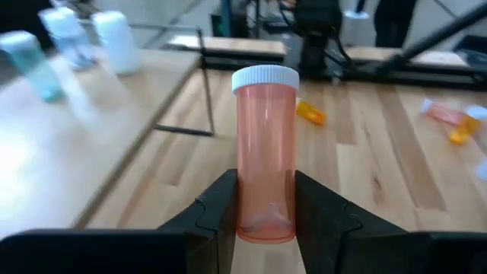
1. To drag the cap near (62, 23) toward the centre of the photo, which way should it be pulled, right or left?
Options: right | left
right
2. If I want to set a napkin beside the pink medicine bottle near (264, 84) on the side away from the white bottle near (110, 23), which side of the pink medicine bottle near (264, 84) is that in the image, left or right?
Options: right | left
right
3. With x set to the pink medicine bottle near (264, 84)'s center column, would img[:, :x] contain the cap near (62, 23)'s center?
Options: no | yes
yes
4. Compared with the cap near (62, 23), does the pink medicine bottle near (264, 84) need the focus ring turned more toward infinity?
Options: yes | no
no
